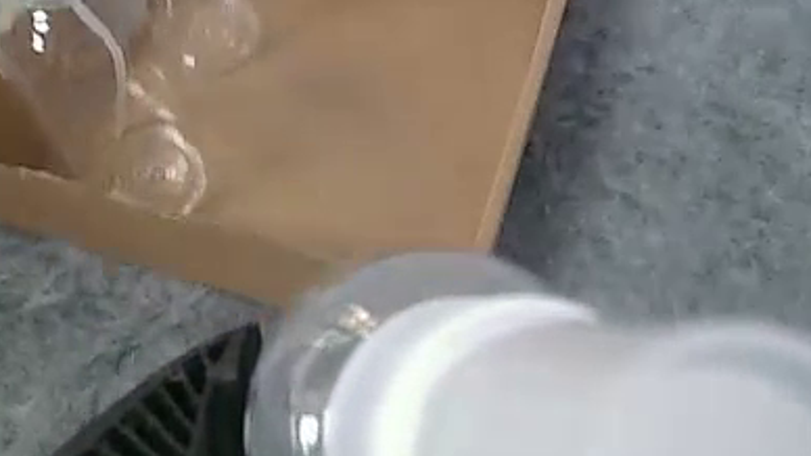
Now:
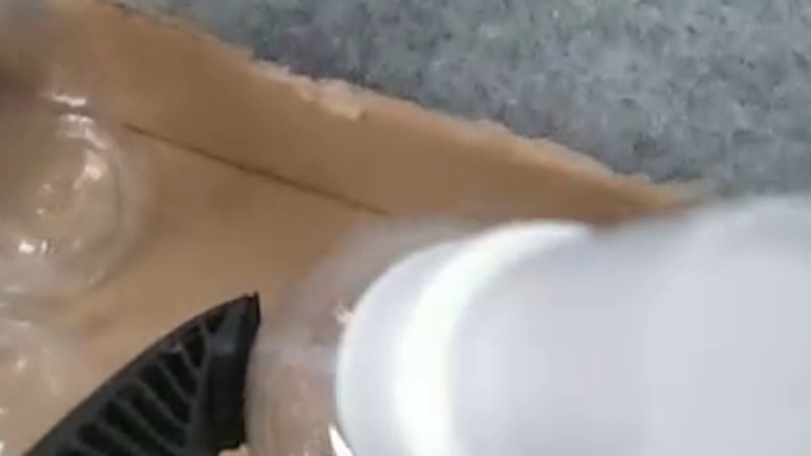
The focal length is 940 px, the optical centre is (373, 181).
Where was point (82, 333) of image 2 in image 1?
[256, 11]
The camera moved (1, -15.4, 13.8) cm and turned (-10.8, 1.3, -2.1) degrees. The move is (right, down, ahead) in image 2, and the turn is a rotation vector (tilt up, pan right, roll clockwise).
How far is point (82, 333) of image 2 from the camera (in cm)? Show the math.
Match in image 1: (256, 11)
Lens distortion: small
Without the rotation = (256, 11) rotated by (10.8, -1.3, 2.1) degrees = (237, -187)
Shift in y = -187 - 333 = -520 px
Pixels from centre = -187 - 181 = -368 px
Depth = (focal length × move down - pixels from centre × move ahead) / shift = (940 × (-15.4) - (-368) × 13.8) / (-520) = (-14476 - (-5078.4)) / (-520) = -9397.6 / (-520) = 18.1 cm
